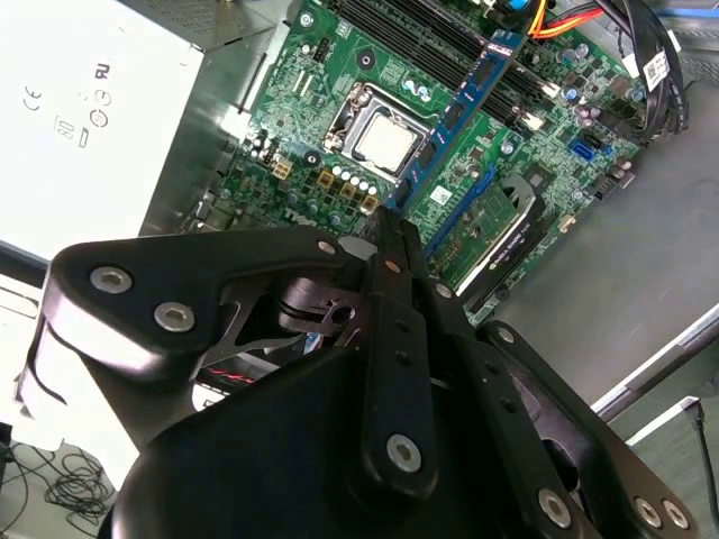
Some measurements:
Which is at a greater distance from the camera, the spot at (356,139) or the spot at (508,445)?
The spot at (356,139)
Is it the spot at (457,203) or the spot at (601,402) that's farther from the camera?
The spot at (457,203)
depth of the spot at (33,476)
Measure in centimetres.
172.4 centimetres
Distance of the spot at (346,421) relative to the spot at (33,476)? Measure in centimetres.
223.2 centimetres
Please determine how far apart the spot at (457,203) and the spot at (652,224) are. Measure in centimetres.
12.4 centimetres
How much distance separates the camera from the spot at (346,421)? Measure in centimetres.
7.2 centimetres
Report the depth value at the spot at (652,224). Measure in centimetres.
27.3 centimetres
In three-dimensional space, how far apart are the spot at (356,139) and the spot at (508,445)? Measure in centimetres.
25.8 centimetres
